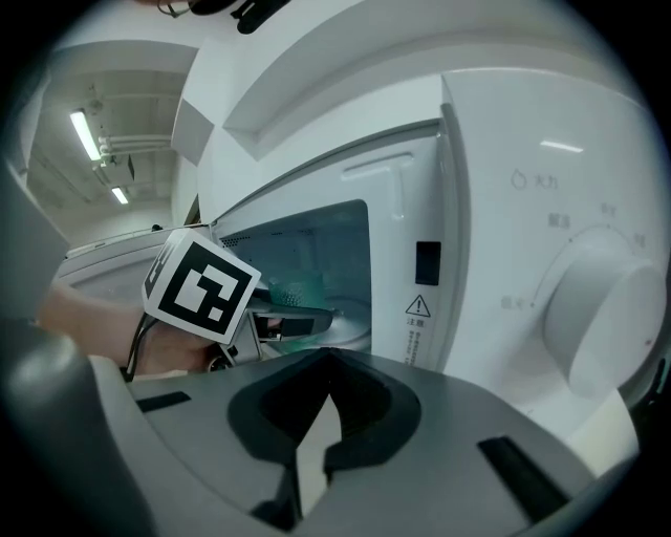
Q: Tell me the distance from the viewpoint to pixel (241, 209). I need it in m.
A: The camera is 0.166 metres from pixel (241, 209).
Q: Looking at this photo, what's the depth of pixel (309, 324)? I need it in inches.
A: Around 6.7 inches.
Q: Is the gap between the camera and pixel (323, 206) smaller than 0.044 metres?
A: No
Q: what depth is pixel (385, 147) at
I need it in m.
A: Its depth is about 0.066 metres.
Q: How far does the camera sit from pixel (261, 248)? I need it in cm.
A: 32.7 centimetres from the camera.
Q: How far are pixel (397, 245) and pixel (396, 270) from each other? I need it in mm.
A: 13 millimetres
